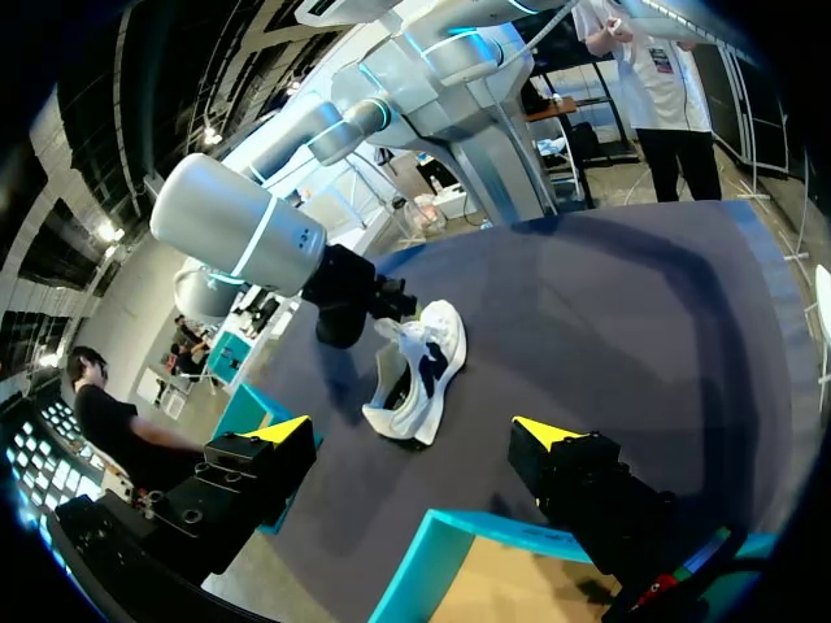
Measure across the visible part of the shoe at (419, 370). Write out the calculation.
True size ≈ 13.2 cm
Edge pixels: (377, 364), (453, 375)
Apparent size = √((453 − 377)² + (375 − 364)²) = 77 px
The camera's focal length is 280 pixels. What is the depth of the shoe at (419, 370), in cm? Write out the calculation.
Distance from the camera = focal length × true size ÷ apparent size = 280 × 13.2 ÷ 77 = 48.0 cm
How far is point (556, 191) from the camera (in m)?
1.834
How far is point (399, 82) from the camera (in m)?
0.536
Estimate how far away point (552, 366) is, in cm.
38.0
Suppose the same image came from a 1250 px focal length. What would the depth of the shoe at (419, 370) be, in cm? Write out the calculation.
Distance from the camera = focal length × true size ÷ apparent size = 1250 × 13.2 ÷ 77 = 214.3 cm
